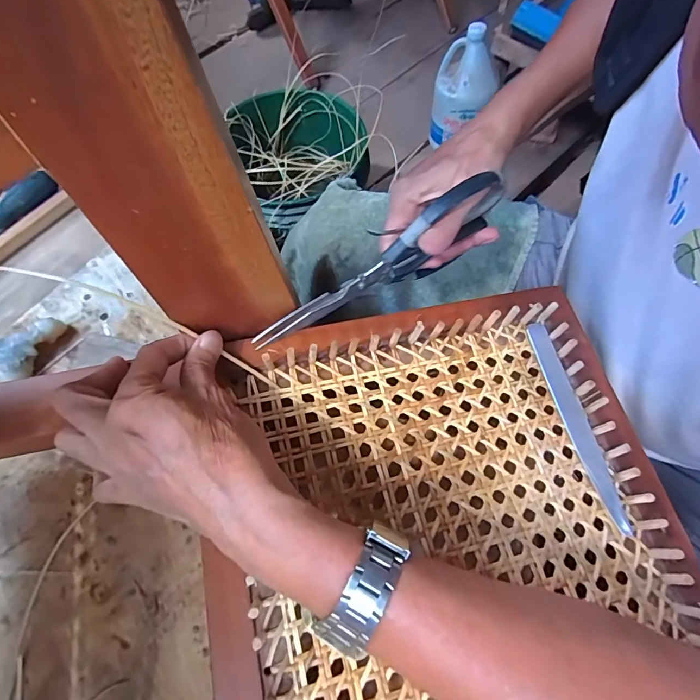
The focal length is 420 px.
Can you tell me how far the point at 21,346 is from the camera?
14.59 inches

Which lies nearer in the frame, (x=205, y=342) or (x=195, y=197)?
(x=195, y=197)

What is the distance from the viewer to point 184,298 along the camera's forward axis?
0.26 meters

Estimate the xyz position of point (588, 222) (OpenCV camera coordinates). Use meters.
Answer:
(0.180, -0.096, 0.318)

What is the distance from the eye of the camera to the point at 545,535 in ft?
0.87

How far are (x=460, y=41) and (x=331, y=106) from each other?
434 millimetres

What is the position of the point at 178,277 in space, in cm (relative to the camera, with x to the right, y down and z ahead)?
(-9.6, -4.0, 23.6)

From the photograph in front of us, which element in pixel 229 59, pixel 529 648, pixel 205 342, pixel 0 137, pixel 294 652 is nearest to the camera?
pixel 0 137

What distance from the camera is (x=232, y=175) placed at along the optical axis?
18.3 centimetres

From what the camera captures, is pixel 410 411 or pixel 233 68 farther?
pixel 233 68

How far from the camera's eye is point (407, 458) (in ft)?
0.92

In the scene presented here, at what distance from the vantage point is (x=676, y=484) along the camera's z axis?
449mm

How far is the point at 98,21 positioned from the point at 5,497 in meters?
0.36

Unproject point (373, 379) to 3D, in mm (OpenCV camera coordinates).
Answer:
(17, 21, 300)

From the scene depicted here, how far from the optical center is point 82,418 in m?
0.23

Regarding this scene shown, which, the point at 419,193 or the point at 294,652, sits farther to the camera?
the point at 419,193

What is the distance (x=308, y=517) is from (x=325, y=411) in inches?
3.99

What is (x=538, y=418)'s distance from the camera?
0.30 metres

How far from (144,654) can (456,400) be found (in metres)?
0.28

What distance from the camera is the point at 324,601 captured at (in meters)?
0.18

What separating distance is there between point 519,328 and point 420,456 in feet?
0.42

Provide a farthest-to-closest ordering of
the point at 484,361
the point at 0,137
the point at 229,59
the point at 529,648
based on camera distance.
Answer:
the point at 229,59 → the point at 484,361 → the point at 529,648 → the point at 0,137

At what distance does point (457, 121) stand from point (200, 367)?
3.588 ft
